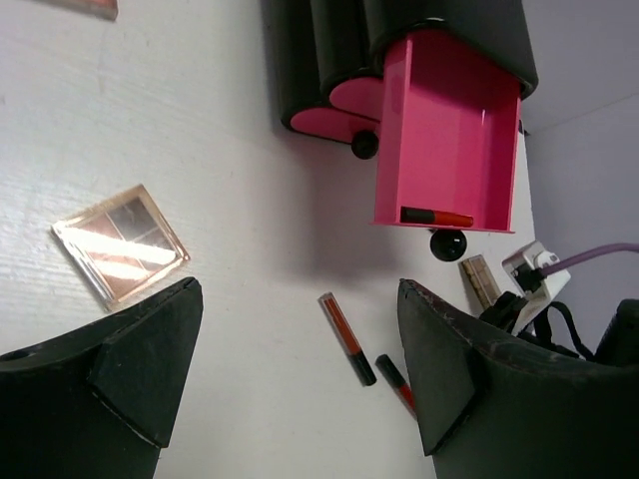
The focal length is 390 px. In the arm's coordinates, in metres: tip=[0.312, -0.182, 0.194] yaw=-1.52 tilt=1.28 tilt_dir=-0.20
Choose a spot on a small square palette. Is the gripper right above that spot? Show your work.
Small square palette: pixel (121, 239)
Where the gripper would land: (144, 322)
Gap right in the image ≈ -0.024 m
Gap up in the image ≈ 0.057 m
Image right, in the arm's axes = (cos(yaw), sin(yaw)) = (cos(-1.52), sin(-1.52)) = (0.051, -0.999)
Image up, in the arm's axes = (-sin(yaw), cos(yaw)) = (0.999, 0.051)
Move = gap right × image right + gap up × image up = -0.024 × (0.051, -0.999) + 0.057 × (0.999, 0.051) = (0.056, 0.027) m
New position = tip + move = (0.312, -0.182) + (0.056, 0.027) = (0.368, -0.155) m
Length of the move = √(0.056² + 0.027²) = 0.062 m
Lined up (within 0.02 m)? 0.062 ≥ 0.02, so no
